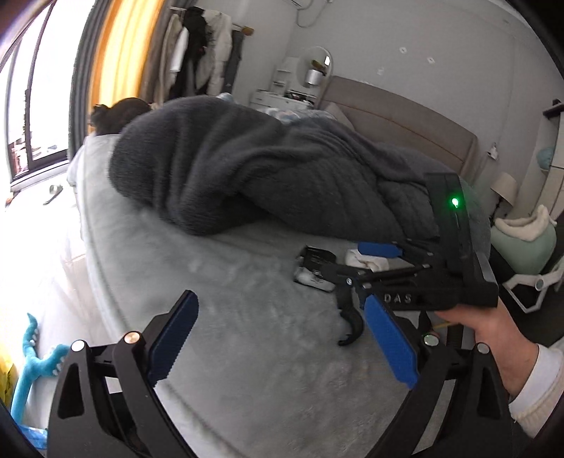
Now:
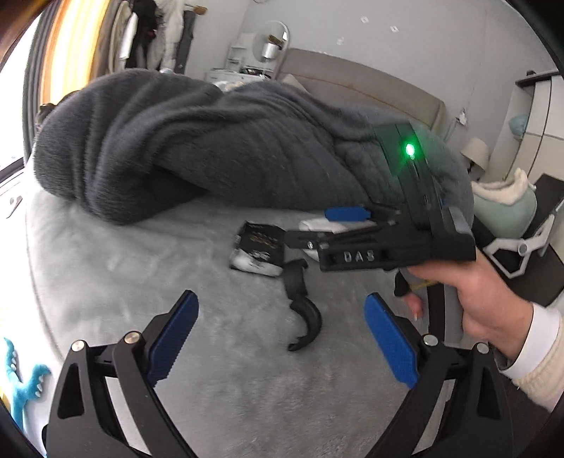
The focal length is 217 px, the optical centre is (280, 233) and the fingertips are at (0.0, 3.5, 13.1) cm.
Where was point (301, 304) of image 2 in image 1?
[349, 312]
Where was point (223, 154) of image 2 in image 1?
[294, 189]
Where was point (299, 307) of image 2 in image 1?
[347, 314]
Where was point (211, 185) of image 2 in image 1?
[280, 213]
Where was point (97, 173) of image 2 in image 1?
[186, 190]
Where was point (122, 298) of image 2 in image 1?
[207, 296]
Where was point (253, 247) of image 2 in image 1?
[313, 266]
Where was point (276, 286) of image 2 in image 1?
[330, 298]
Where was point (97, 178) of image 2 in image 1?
[186, 193]
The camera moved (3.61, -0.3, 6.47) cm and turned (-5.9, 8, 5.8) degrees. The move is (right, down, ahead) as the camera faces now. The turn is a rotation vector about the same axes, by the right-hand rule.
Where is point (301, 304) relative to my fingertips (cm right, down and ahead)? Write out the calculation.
Match in image 1: (349, 312)
Lens distortion: too large to triangulate
Depth by eye: about 18.3 cm
Right of the camera: about 1.9 cm
Down from the camera: about 6.2 cm
From the fingertips = (right, down, depth) - fingertips = (1.9, 6.2, 18.3) - (0.0, 3.5, 13.1) = (1.9, 2.7, 5.2) cm
Is that point where the fingertips would close? no
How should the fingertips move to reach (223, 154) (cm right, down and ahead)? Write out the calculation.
Match in image 1: (294, 189)
Lens distortion: too large to triangulate
Depth by eye: about 23.6 cm
Right of the camera: about -6.6 cm
Down from the camera: about -9.2 cm
From the fingertips = (right, down, depth) - fingertips = (-6.6, -9.2, 23.6) - (0.0, 3.5, 13.1) = (-6.6, -12.7, 10.5) cm
Is that point where the fingertips would close? no
